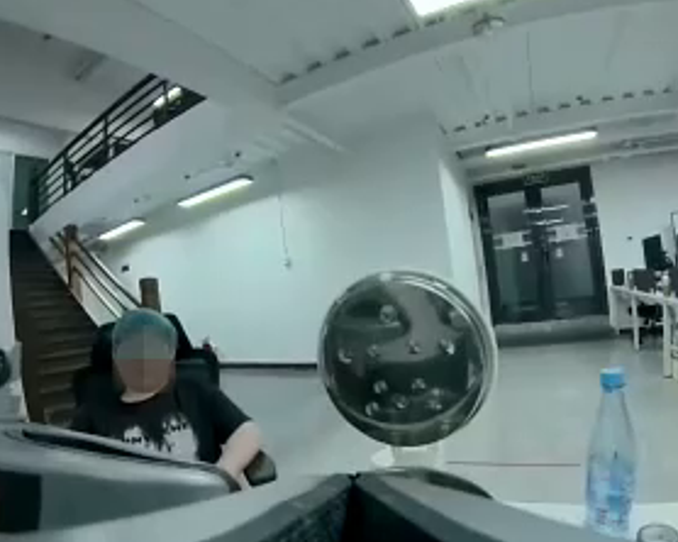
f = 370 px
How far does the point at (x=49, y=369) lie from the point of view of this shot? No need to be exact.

Roughly 127 inches.

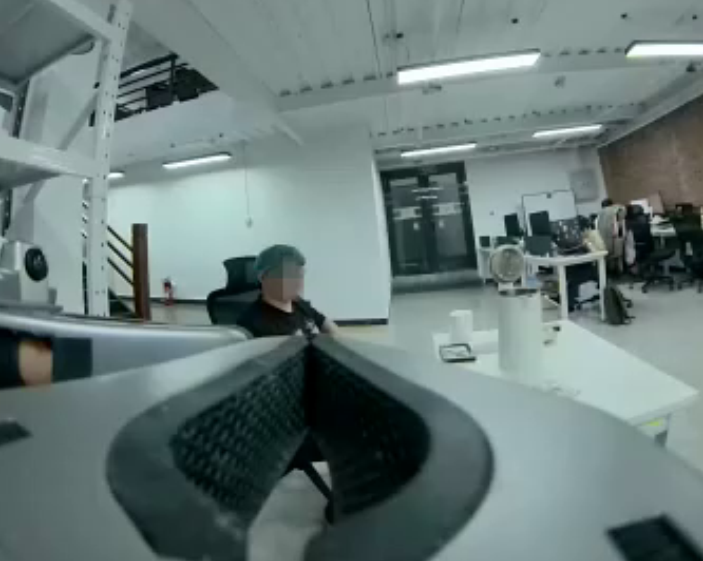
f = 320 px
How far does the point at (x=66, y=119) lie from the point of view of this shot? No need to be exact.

Roughly 33 inches.

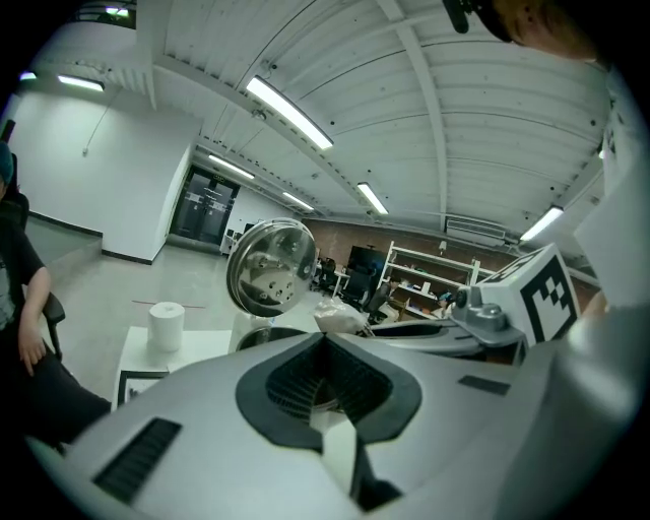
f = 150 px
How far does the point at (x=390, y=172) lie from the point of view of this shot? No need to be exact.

Roughly 94 inches.

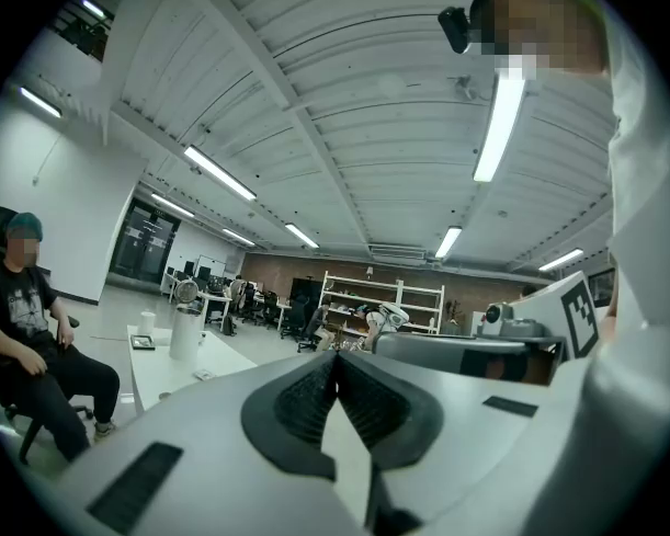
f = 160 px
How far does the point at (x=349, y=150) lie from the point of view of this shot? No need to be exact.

Roughly 69 inches.

